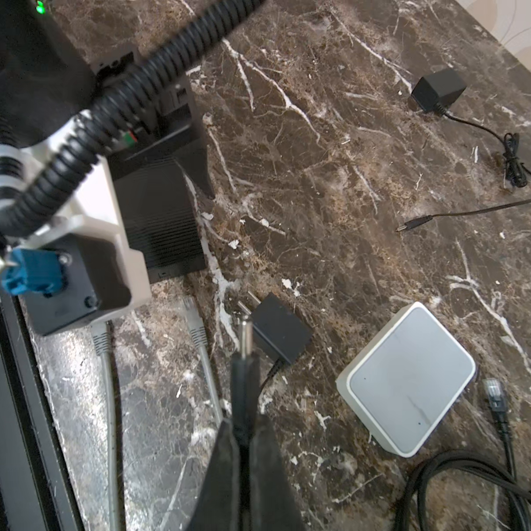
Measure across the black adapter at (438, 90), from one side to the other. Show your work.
Real size ≈ 4.6 cm
Edge pixels: (426, 75), (450, 104)
Size in pixels = √((450 − 426)² + (104 − 75)²) = 38 px
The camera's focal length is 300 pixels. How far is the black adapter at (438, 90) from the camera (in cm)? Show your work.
Depth = focal length × real size ÷ size in pixels = 300 × 4.6 ÷ 38 = 36.3 cm
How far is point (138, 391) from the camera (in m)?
0.241
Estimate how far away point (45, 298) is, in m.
0.116
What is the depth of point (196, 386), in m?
0.246
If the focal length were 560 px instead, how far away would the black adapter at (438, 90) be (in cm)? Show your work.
Depth = focal length × real size ÷ size in pixels = 560 × 4.6 ÷ 38 = 67.8 cm
